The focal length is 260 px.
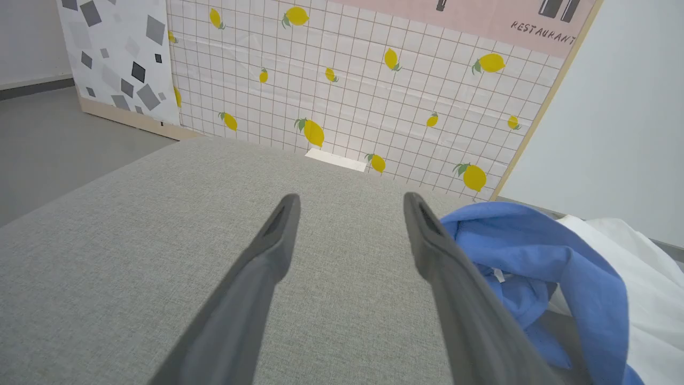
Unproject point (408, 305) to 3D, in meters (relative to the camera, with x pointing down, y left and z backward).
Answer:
(0.108, -0.061, -0.232)

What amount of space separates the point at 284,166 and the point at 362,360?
0.29 meters

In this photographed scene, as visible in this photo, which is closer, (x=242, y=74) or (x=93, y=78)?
(x=242, y=74)

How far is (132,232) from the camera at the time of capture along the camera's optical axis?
251 mm

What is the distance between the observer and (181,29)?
913 mm

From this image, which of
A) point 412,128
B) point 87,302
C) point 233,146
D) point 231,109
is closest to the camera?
point 87,302

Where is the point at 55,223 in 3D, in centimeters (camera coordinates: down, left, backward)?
(4.0, 27.7, -24.3)

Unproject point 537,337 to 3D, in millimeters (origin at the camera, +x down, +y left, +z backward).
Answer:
(136, -174, -223)

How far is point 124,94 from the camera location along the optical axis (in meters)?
1.10

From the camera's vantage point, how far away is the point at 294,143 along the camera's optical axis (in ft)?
3.38

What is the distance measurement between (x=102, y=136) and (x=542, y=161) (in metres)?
1.84

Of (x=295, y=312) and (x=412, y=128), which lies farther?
(x=412, y=128)

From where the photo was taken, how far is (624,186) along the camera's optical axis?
1001mm

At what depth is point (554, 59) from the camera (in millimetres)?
710

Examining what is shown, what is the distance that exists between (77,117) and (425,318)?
66.76 inches

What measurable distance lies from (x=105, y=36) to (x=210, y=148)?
41.09 inches

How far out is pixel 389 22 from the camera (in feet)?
2.52

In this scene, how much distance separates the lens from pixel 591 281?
18.6 cm

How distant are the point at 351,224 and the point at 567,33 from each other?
0.83 m

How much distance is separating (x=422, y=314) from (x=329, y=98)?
80.7cm

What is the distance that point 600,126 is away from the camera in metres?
0.93

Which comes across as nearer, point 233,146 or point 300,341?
point 300,341

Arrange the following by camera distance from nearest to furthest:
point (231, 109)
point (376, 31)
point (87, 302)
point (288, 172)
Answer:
point (87, 302), point (288, 172), point (376, 31), point (231, 109)
